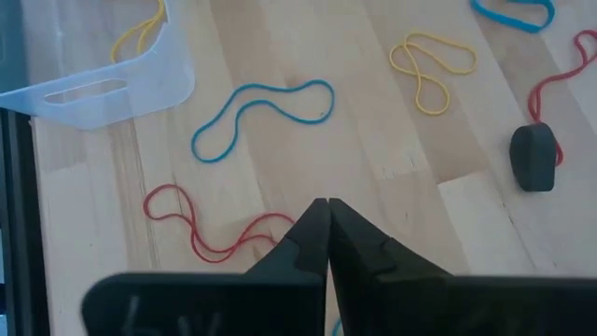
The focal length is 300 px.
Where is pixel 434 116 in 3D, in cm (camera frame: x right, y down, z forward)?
(11.7, -4.5, 26.0)

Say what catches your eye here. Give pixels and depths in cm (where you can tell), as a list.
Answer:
- red band [211,249]
- small black block [534,156]: 22.8 cm

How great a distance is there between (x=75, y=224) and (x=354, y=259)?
267mm

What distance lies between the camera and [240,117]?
0.265m

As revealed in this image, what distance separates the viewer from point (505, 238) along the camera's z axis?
23.5 centimetres

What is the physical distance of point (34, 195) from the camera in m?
0.258

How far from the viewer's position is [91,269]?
0.241m

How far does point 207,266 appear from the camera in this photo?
0.238 m

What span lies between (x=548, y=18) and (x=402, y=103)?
163mm

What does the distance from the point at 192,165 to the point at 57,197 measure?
0.119 meters

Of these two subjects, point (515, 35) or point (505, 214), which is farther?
point (515, 35)

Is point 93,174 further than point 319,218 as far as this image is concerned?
Yes

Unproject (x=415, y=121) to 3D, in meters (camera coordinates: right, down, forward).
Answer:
(0.101, -0.040, 0.259)

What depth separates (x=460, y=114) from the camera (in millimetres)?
260

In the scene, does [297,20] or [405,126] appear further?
[297,20]

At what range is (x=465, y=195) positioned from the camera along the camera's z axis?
0.800 feet

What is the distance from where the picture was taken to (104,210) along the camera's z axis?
0.824 ft

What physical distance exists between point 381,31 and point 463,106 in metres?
0.101
